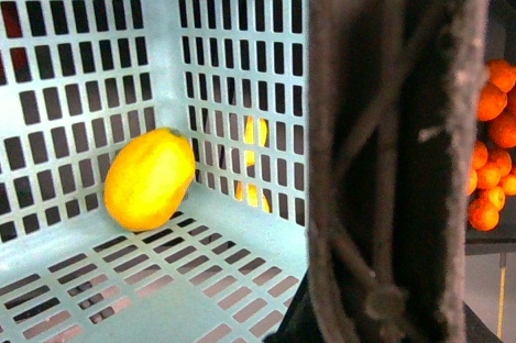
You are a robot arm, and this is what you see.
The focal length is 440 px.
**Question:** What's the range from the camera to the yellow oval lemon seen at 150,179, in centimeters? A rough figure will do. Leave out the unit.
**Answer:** 31

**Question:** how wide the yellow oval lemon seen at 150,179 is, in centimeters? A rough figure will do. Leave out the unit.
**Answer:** 6

